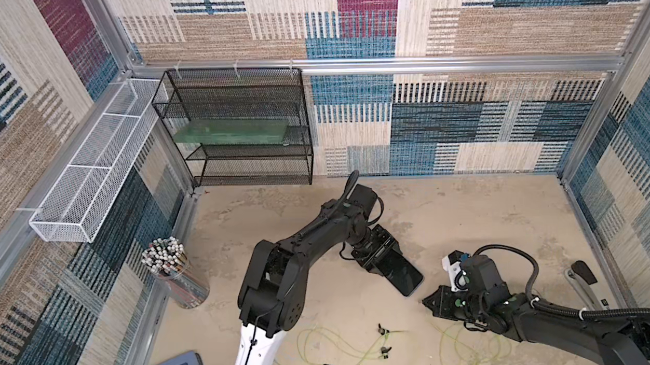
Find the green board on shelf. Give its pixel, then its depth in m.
(203, 131), 0.996 m
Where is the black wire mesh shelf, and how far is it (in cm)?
(225, 123), 108.5 cm
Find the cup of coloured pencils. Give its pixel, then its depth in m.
(187, 287), 0.912 m
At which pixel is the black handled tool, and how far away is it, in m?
(579, 273), 0.961 m
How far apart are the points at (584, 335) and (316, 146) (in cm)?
86.6
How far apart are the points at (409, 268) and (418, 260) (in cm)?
7.7
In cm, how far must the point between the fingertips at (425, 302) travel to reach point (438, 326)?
6.8
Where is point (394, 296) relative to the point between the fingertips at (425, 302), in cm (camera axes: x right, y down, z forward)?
-6.7, 0.0, 7.3
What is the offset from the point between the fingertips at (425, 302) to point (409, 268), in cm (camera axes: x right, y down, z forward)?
-3.0, -7.2, 6.3
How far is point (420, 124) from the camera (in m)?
1.132
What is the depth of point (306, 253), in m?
0.641
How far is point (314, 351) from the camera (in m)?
0.893
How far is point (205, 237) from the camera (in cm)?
110.6
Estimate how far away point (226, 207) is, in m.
1.171
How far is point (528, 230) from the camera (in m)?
1.110
